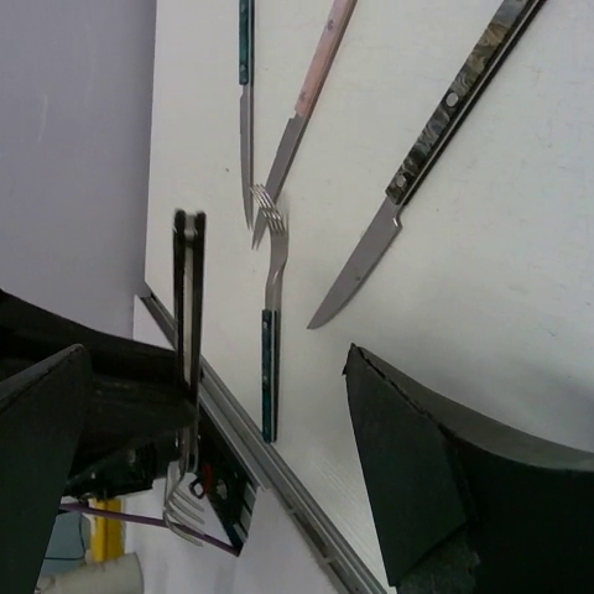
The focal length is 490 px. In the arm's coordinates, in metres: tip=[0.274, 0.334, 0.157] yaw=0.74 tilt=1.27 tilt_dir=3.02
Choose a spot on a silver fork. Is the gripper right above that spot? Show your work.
Silver fork: pixel (279, 253)
Going straight down, the gripper lands at: (516, 333)
Offset right in the picture ≈ -0.196 m
Offset up in the picture ≈ 0.038 m
Picture right, in the arm's axes = (cos(yaw), sin(yaw)) = (cos(0.74), sin(0.74)) = (0.738, 0.674)
Picture up, in the arm's axes = (-sin(yaw), cos(yaw)) = (-0.674, 0.738)
Move = offset right · picture right + offset up · picture up = -0.196 · (0.738, 0.674) + 0.038 · (-0.674, 0.738) = (-0.170, -0.104) m
Target = tip + move = (0.274, 0.334) + (-0.170, -0.104) = (0.104, 0.230) m
Distance to move = √((-0.170)² + (-0.104)²) = 0.199 m
Lined up (within 0.02 m)? 0.199 ≥ 0.02, so no
